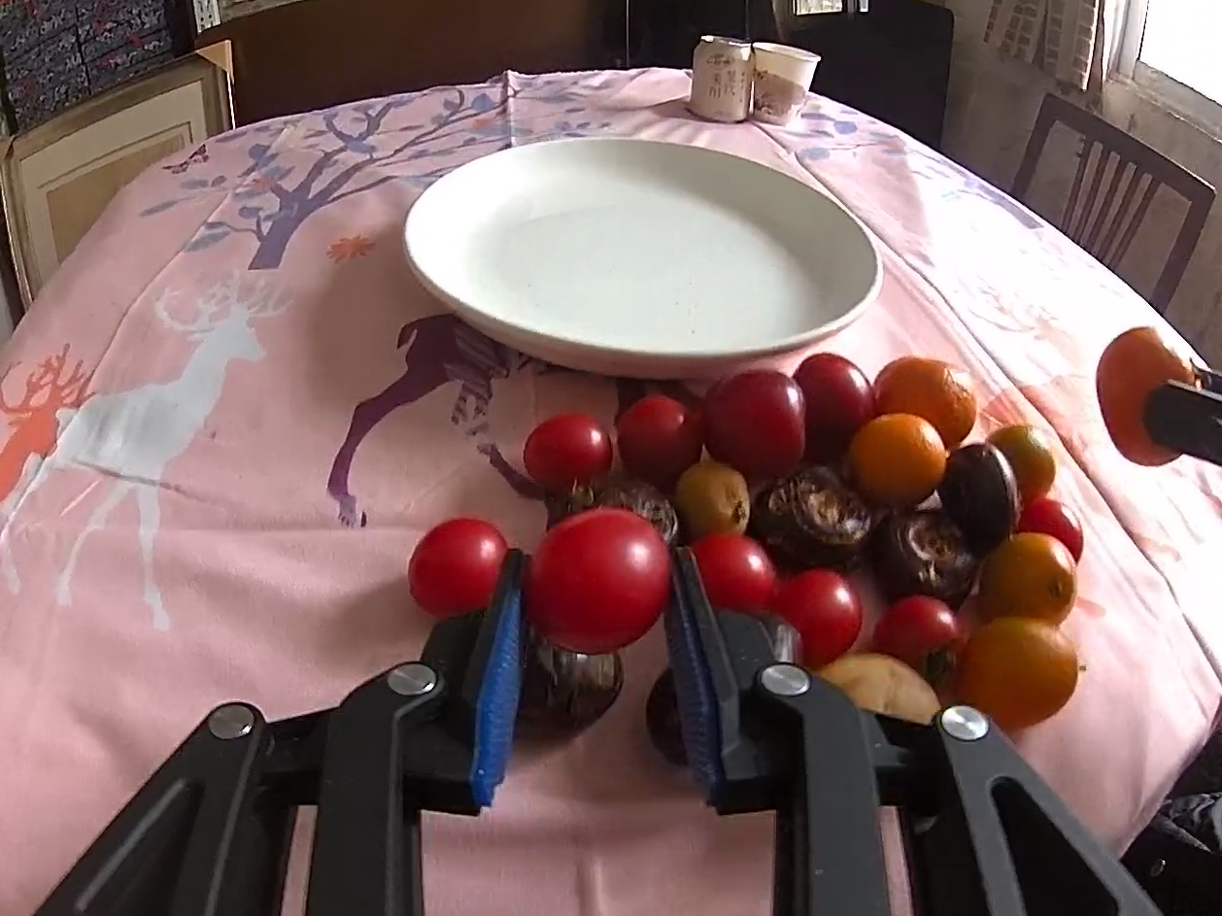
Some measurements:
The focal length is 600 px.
1. If a second camera were placed far out along the first camera's view direction, facing back at it, which object would it see as closer, the smaller orange fruit near (898, 454) or the white paper cup near (785, 68)?
A) the white paper cup
B) the smaller orange fruit
A
2. For a viewer looking at a mirror reflection of this photo, which item sits on the left-hand side, the red cherry tomato near (595, 590) or the smaller orange fruit near (898, 454)?
A) the red cherry tomato
B) the smaller orange fruit
B
3. Which side should I shove the smaller orange fruit near (898, 454) from, left or right, so it slides out of the frame across the closer side edge?
A) right
B) left
B
4. If pixel size alone were used to judge real size, would that method overestimate or underestimate the red cherry tomato near (595, 590) relative to the smaller orange fruit near (898, 454)?
A) overestimate
B) underestimate
A
